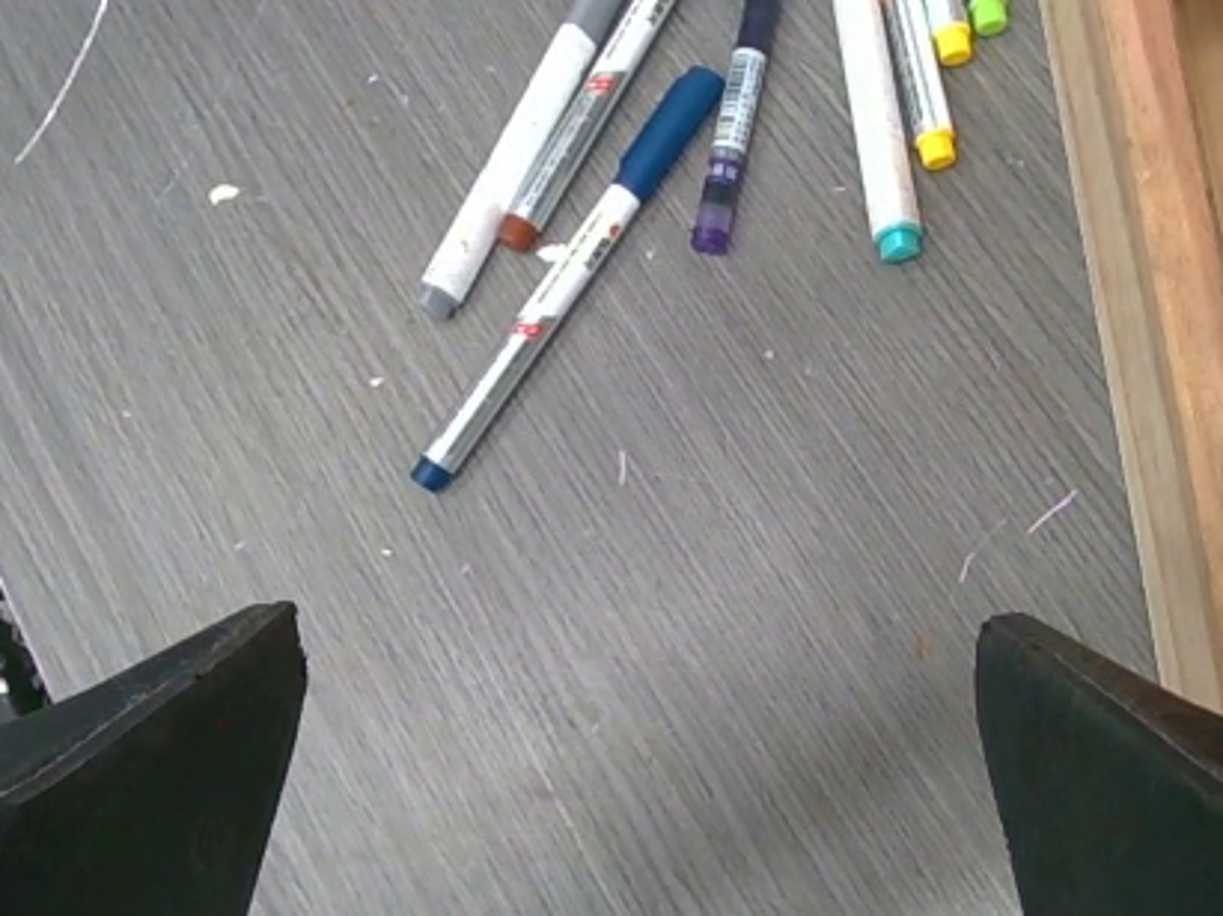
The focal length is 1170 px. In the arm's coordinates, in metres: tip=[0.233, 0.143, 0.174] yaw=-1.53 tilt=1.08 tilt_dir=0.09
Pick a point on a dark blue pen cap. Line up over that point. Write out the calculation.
Dark blue pen cap: pixel (697, 93)
Spot straight below the gripper: (708, 687)
Gap right in the image ~ 0.001 m
Gap up in the image ~ 0.163 m
Image right, in the arm's axes = (cos(yaw), sin(yaw)) = (cos(-1.53), sin(-1.53)) = (0.041, -0.999)
Image up, in the arm's axes = (-sin(yaw), cos(yaw)) = (0.999, 0.041)
Move = gap right * image right + gap up * image up = 0.001 * (0.041, -0.999) + 0.163 * (0.999, 0.041) = (0.163, 0.006) m
Target = tip + move = (0.233, 0.143) + (0.163, 0.006) = (0.396, 0.149) m
Length of the move = sqrt(0.163**2 + 0.006**2) = 0.163 m
Already lined up (within 0.02 m)? 0.163 >= 0.02, so no
